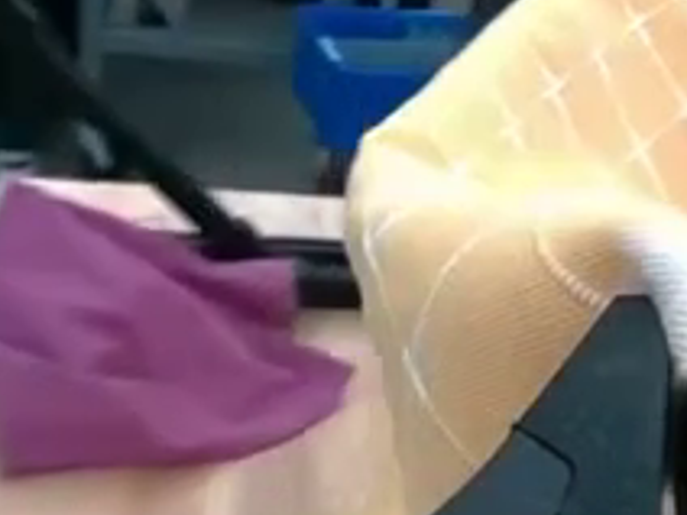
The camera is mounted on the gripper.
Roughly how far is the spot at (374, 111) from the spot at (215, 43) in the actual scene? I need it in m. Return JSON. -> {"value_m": 0.8}
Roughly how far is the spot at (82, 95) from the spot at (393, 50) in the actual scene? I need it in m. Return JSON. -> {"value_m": 1.7}
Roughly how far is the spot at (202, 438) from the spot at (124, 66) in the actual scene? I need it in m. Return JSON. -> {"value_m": 2.5}
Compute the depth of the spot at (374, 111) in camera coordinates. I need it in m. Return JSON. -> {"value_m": 2.1}
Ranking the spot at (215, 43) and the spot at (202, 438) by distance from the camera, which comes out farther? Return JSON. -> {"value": "spot at (215, 43)"}
